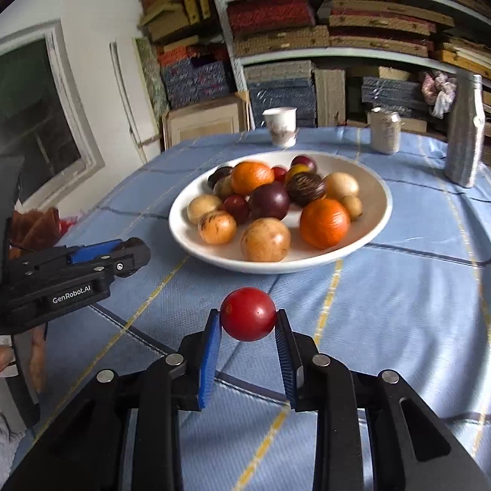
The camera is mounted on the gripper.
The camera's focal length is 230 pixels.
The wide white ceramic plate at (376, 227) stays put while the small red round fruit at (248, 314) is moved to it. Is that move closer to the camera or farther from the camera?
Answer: farther
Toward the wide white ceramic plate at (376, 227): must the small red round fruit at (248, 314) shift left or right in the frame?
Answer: right
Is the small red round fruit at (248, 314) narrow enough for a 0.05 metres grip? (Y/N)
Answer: Y
